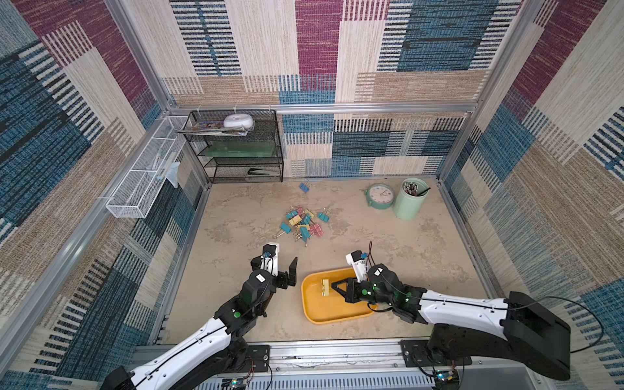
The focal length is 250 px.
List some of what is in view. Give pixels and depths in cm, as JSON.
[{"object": "mint green pen cup", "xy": [408, 203], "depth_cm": 99.0}, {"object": "pens in cup", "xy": [412, 189], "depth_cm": 95.1}, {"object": "magazines on shelf top", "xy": [213, 127], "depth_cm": 93.3}, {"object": "mint green alarm clock", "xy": [378, 196], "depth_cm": 112.5}, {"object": "white round tape dispenser", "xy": [235, 121], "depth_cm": 91.3}, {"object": "black mesh desk shelf", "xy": [242, 146], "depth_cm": 109.1}]
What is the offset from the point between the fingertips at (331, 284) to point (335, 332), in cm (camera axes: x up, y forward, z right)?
-15.8, 0.6, 1.3
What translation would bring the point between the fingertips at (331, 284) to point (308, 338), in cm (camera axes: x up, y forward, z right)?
-17.2, -0.3, -7.5
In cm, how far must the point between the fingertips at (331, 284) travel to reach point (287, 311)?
19.1
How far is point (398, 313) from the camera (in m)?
0.622
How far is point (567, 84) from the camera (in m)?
0.634
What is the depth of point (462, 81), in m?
0.904
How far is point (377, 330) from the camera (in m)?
0.802
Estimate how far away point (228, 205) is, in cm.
114.4
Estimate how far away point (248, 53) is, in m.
0.806
